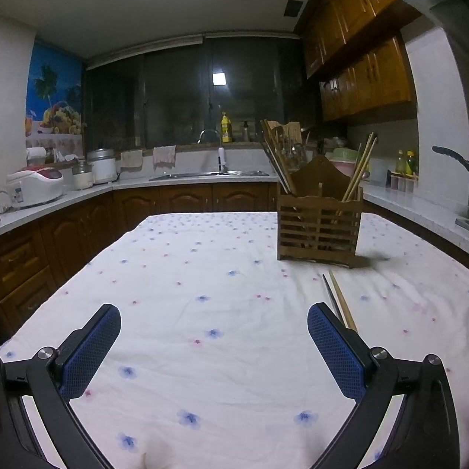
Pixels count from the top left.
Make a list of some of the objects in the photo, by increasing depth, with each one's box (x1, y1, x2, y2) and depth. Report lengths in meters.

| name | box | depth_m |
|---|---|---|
| wooden chopstick | [329, 270, 357, 332] | 0.212 |
| brown wooden utensil holder | [277, 185, 363, 267] | 0.345 |
| white rice cooker | [87, 149, 118, 184] | 1.616 |
| yellow bottle | [221, 112, 233, 143] | 1.739 |
| silver faucet | [197, 129, 228, 174] | 1.755 |
| pink towel | [153, 146, 176, 166] | 1.864 |

